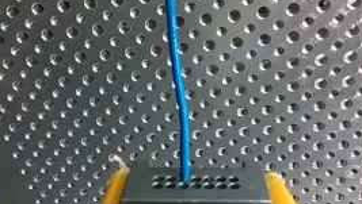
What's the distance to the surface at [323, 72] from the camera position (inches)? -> Roughly 12.0 in.
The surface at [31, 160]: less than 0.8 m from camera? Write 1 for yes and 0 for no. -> 1
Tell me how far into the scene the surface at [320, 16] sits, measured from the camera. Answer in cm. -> Roughly 28.4 cm.
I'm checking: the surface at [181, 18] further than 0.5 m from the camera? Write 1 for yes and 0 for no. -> 0
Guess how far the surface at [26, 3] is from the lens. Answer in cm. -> Roughly 30.1 cm.
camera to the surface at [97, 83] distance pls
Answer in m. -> Roughly 0.330 m.
